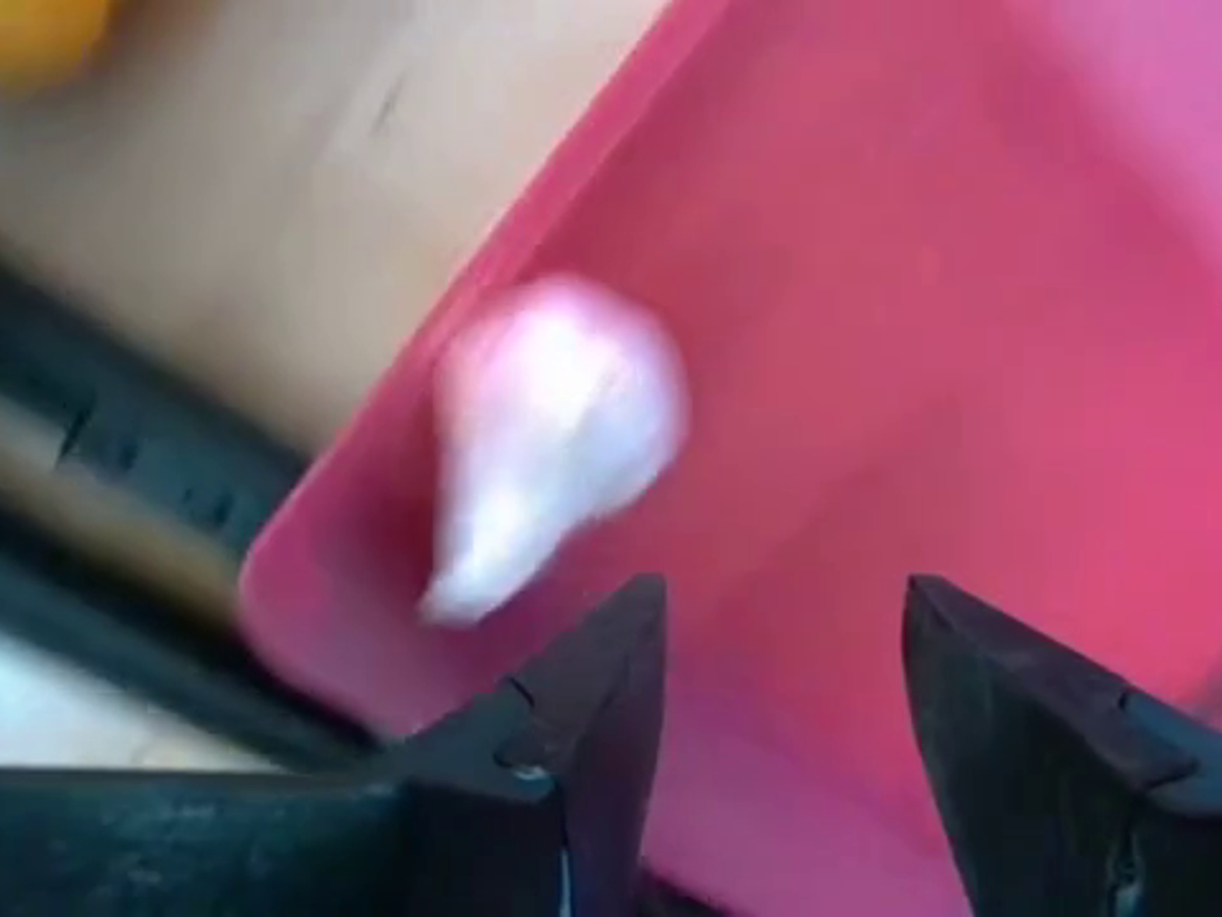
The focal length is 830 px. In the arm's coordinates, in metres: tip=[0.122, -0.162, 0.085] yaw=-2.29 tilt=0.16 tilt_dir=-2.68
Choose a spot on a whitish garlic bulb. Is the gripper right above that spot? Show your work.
Whitish garlic bulb: at (546, 431)
Going straight down, the gripper lands at: (670, 395)
Offset right in the picture ≈ -0.028 m
Offset up in the picture ≈ 0.000 m
Picture right, in the arm's axes = (cos(yaw), sin(yaw)) = (cos(-2.29), sin(-2.29)) = (-0.659, -0.752)
Picture up, in the arm's axes = (-sin(yaw), cos(yaw)) = (0.752, -0.659)
Move = offset right * picture right + offset up * picture up = -0.028 * (-0.659, -0.752) + 0.000 * (0.752, -0.659) = (0.018, 0.021) m
Goal = tip + move = (0.122, -0.162) + (0.018, 0.021) = (0.140, -0.141) m
Length of the move = sqrt(0.018^2 + 0.021^2) = 0.028 m
Lined up (within 0.02 m)? 0.028 >= 0.02, so no
